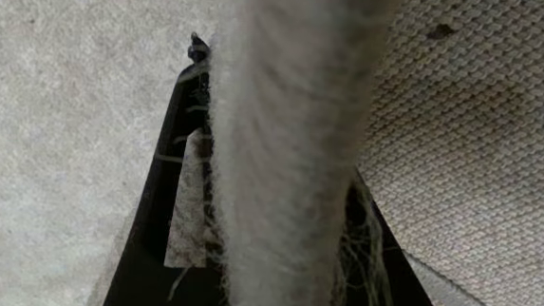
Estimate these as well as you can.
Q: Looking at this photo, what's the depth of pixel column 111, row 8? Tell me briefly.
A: Roughly 298 millimeters.
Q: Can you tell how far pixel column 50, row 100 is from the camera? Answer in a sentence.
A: Its depth is about 350 millimeters.
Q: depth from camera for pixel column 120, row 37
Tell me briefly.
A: Looks like 311 millimeters.
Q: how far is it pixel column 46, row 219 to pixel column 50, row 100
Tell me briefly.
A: approx 125 millimeters
